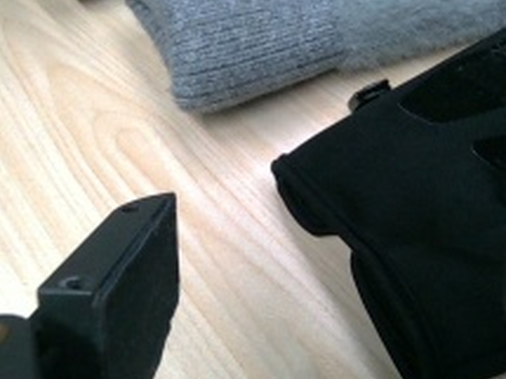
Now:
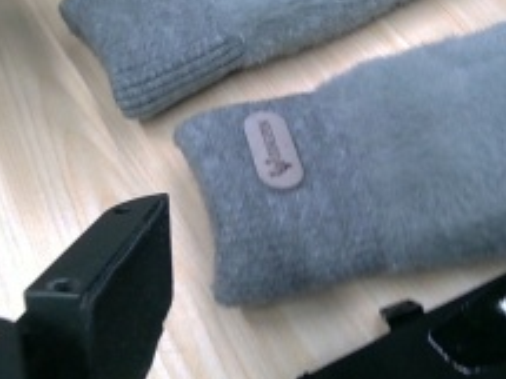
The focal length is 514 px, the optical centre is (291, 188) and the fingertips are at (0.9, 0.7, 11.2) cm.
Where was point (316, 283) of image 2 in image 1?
[276, 71]
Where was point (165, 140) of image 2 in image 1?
[110, 12]
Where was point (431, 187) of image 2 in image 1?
out of view
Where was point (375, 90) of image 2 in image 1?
out of view
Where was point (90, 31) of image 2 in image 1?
out of view
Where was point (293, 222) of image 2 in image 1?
[244, 5]
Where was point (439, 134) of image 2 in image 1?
out of view
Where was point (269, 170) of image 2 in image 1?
out of view
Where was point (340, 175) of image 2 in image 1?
out of view
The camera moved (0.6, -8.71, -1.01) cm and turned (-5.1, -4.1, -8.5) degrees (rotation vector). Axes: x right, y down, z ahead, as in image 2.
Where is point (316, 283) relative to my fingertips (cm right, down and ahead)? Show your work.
Match in image 1: (276, 71)
Lens distortion: small
Corrected for the turn = (276, 71) rotated by (5.1, 4.1, 8.5) degrees = (334, 23)
Disparity in y = 23 - 283 = -260 px
Pixels from centre = 23 - 188 = -165 px
Depth = (focal length * move down - pixels from centre * move ahead) / disparity = (514 * (-8.71) - (-165) * (-1.01)) / (-260) = (-4476.94 - 166.65) / (-260) = -4643.59 / (-260) = 17.9 cm
Right of the camera = (x - centre x) * depth / focal length = (316 - 291) * 17.9 / 514 = 0.9 cm
Down from the camera = (y - centre y) * depth / focal length = (283 - 188) * 17.9 / 514 = 3.3 cm
Offset = (right, down, depth) - fingertips = (0.9, 3.3, 17.9) - (0.9, 0.7, 11.2) = (0.0, 2.6, 6.7) cm
Is that point where the fingertips would close? no
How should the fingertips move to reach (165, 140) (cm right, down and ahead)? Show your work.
Match in image 1: (110, 12)
Lens distortion: small
Corrected for the turn = (110, 12) rotated by (5.1, 4.1, 8.5) degrees = (176, -59)
Disparity in y = -59 - 140 = -199 px
Pixels from centre = -59 - 188 = -247 px
Depth = (focal length * move down - pixels from centre * move ahead) / disparity = (514 * (-8.71) - (-247) * (-1.01)) / (-199) = (-4476.94 - 249.47) / (-199) = -4726.41 / (-199) = 23.8 cm
Right of the camera = (x - centre x) * depth / focal length = (165 - 291) * 23.8 / 514 = -5.8 cm
Down from the camera = (y - centre y) * depth / focal length = (140 - 188) * 23.8 / 514 = -2.2 cm
Offset = (right, down, depth) - fingertips = (-5.8, -2.2, 23.8) - (0.9, 0.7, 11.2) = (-6.7, -2.9, 12.6) cm
Is that point where the fingertips would close? no
